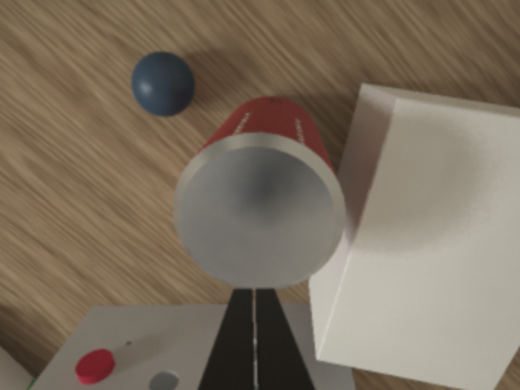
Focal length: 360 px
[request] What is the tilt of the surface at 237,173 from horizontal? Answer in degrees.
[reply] 0°
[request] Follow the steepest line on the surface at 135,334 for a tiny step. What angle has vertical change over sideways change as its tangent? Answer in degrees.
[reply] 89°
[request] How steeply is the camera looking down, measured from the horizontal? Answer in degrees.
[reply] 68°
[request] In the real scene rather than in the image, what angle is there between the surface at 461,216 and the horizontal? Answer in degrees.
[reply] 0°
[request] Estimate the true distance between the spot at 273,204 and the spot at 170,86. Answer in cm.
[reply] 11 centimeters
